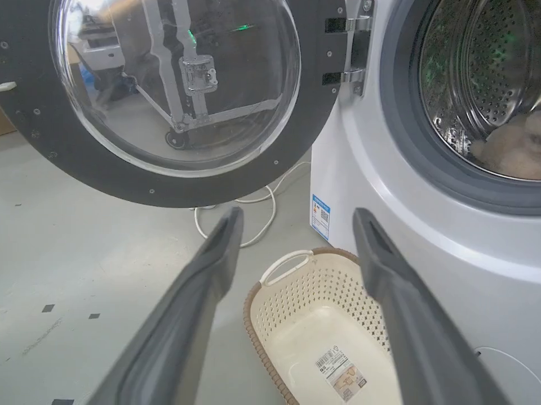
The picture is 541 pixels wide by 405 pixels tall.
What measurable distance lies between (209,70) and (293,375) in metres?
0.519

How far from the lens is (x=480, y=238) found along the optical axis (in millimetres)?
360

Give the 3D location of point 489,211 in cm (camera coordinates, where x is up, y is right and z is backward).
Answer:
(-1.2, 29.1, -34.2)

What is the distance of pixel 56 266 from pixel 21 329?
0.179 metres

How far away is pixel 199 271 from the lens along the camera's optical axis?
0.083 metres

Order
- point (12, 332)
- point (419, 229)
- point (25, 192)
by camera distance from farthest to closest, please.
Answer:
point (25, 192)
point (12, 332)
point (419, 229)

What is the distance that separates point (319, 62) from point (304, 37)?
43 mm

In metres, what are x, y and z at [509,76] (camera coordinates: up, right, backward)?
(0.276, 0.521, -0.545)

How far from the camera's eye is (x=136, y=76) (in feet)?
1.150

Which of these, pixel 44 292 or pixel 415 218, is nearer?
pixel 415 218

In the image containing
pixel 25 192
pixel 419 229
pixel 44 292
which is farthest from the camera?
pixel 25 192

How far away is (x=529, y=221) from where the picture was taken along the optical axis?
0.990ft

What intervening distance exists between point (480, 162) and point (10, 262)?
120.3 cm

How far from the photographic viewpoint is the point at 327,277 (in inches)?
21.95

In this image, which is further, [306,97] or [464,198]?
[306,97]

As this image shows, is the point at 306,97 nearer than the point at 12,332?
Yes

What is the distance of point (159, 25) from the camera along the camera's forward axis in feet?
1.076

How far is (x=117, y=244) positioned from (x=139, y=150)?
0.519m

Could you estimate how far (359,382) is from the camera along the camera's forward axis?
473 millimetres

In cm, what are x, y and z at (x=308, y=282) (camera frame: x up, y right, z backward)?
(-16.2, 7.7, -55.5)

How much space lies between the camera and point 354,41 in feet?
1.341

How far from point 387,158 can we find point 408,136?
56 mm

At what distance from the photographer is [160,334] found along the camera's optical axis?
0.212 feet
